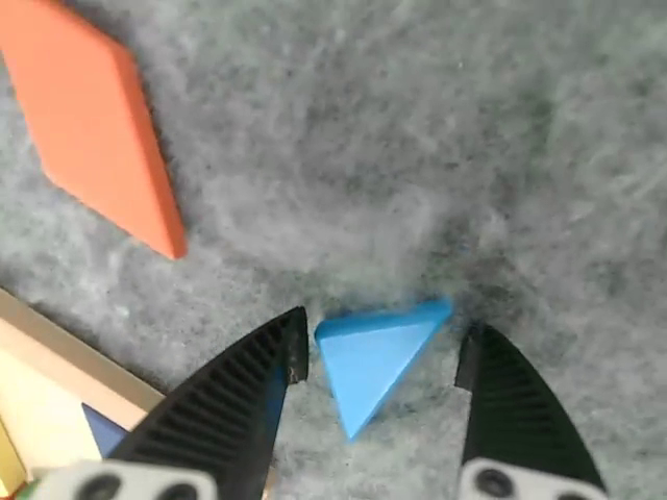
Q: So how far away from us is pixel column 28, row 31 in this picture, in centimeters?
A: 10
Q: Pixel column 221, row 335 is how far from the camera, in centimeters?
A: 13
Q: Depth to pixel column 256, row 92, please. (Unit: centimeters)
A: 11
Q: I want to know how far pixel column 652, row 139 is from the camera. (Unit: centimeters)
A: 10
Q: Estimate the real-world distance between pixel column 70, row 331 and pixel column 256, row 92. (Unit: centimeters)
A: 9
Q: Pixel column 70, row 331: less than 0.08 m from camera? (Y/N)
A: N.
